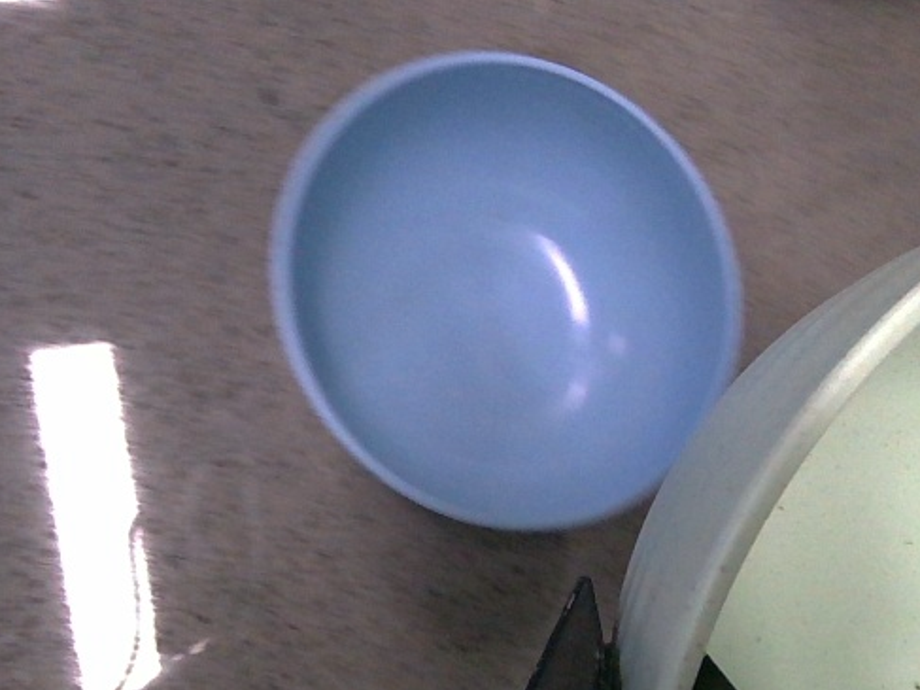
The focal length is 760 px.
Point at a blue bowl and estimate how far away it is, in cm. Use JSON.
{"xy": [501, 256], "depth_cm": 25.6}
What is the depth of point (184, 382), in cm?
22.7
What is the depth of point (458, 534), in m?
0.245
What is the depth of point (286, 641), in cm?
22.3
